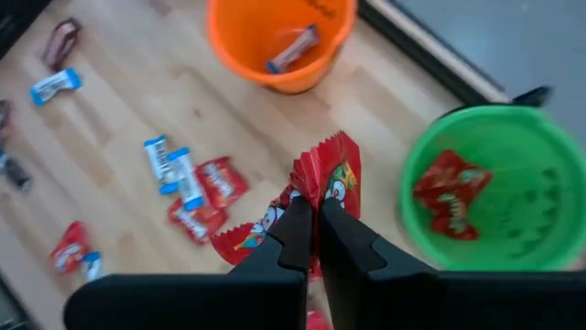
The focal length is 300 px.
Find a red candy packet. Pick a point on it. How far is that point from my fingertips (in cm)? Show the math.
Where the fingertips would meet: at (320, 213), depth ≈ 10.9 cm
Red candy packet: at (202, 221), depth ≈ 45.4 cm
Ahead = object depth − fingertip depth = 45.4 − 10.9 = 34.5 cm
Right of the fingertips ≈ -14.6 cm
Down from the fingertips ≈ 7.1 cm
Straight-line distance = √(ahead² + right² + down²) = √(34.5² + (-14.6)² + 7.1²) = 38.1 cm
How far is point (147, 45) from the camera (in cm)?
50.5
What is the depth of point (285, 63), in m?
0.437
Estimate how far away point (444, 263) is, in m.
0.275
